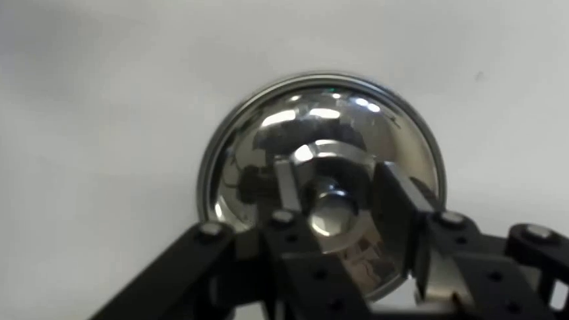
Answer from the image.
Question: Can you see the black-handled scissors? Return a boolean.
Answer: False

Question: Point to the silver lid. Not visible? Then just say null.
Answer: x=330, y=208

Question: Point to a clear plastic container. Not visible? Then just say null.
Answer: null

